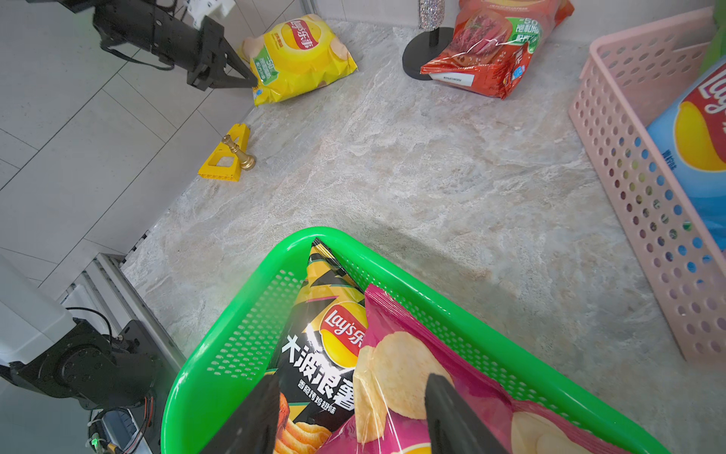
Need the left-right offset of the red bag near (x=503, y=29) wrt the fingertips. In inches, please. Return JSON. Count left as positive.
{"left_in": -7.7}

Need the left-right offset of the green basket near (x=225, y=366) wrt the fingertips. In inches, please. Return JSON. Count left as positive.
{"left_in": 5.8}

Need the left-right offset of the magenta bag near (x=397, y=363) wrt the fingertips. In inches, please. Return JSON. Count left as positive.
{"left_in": -1.2}

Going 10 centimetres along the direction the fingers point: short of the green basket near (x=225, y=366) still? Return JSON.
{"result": true}

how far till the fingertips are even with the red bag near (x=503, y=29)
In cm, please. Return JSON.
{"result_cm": 35.5}

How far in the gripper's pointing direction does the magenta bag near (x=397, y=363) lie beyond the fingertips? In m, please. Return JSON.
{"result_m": 0.059}

